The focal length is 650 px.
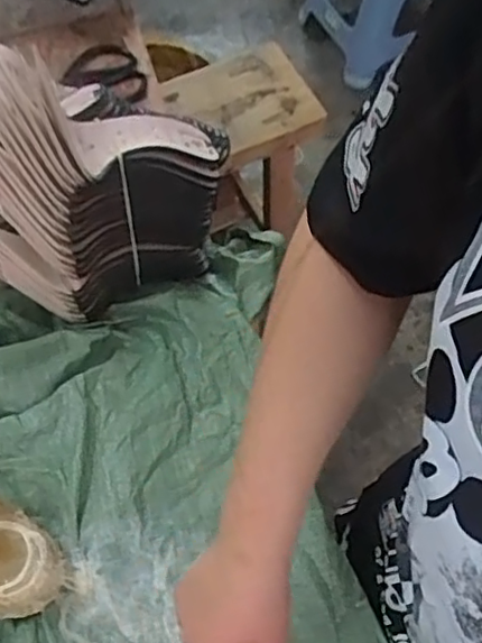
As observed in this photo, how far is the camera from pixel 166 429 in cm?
61.0

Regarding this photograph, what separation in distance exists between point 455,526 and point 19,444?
1.424 feet

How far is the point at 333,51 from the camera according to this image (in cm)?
190.7

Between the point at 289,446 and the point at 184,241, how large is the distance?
0.33 m

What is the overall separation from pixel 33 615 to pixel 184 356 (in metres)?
0.29

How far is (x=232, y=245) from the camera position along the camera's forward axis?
2.508 ft

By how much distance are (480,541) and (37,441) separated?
43.6 cm

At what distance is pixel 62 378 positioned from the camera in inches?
24.63

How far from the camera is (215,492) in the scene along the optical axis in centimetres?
59.1

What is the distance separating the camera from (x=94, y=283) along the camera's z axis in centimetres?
67.7

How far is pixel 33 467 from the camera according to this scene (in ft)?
1.93

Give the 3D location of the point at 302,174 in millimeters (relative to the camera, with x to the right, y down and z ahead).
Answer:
(128, -313, 1716)

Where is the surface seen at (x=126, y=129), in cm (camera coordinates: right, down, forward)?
(-10.6, -15.6, 62.6)

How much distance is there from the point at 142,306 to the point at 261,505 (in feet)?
1.06

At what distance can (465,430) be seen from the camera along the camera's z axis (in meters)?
0.26

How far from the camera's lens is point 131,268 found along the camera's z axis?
2.280ft

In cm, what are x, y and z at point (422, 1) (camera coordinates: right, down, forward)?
(37.7, -65.8, 175.0)
